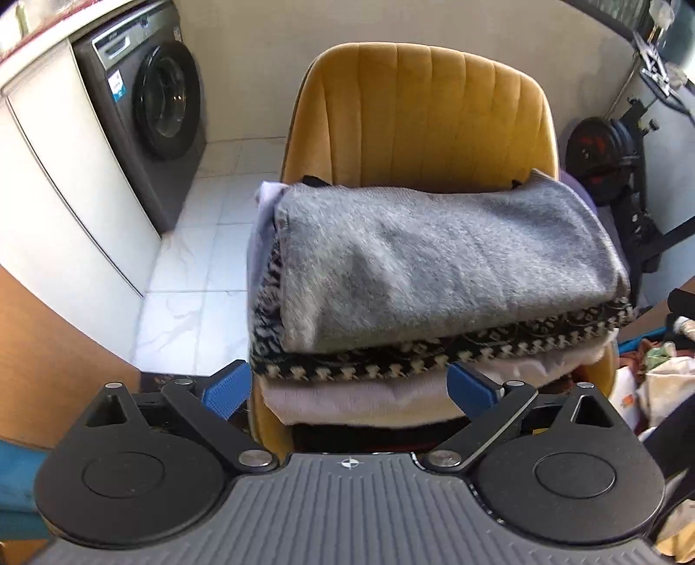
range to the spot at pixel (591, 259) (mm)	311
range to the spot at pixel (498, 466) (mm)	53
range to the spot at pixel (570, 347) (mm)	321
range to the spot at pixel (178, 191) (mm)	1193
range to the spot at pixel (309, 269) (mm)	275
